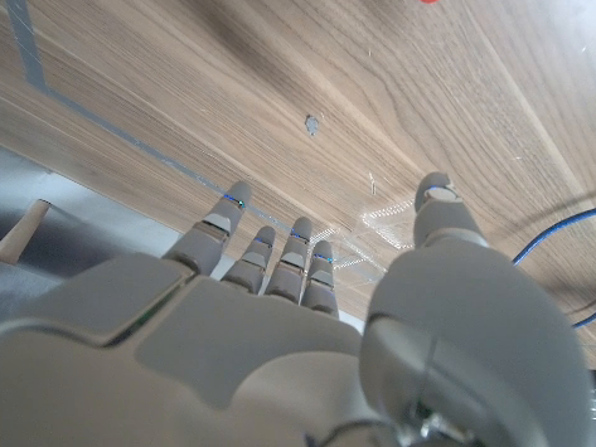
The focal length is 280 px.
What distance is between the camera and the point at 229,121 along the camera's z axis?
33.3cm

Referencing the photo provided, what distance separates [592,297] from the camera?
403 mm

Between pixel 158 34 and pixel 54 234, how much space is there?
19.33 inches

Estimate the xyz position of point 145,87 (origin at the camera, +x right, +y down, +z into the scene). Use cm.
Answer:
(-16.4, -13.7, 33.1)

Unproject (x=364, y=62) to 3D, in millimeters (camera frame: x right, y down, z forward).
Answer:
(56, -122, 229)

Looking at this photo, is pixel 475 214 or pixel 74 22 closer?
pixel 74 22

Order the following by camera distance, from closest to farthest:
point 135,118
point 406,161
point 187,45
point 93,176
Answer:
point 187,45 → point 406,161 → point 135,118 → point 93,176

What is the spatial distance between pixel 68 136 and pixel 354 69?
0.453m

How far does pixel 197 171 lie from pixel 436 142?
335 mm

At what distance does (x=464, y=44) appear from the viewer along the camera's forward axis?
0.195m

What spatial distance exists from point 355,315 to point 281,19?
794mm

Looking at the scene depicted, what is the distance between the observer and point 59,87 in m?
0.376

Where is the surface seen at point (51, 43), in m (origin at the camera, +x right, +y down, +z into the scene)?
(-0.249, -0.169, 0.320)

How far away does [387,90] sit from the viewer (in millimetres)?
241

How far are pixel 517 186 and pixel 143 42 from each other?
39.7 cm

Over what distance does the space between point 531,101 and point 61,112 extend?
0.546 meters

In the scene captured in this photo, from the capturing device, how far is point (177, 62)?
289mm

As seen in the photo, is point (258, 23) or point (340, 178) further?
point (340, 178)

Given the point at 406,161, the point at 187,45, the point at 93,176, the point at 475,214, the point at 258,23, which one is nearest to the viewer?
the point at 258,23

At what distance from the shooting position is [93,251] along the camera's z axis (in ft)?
1.990

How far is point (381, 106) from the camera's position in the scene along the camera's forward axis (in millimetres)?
256

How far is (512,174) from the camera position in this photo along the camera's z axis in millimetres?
269

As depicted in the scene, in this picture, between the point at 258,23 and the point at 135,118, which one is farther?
the point at 135,118
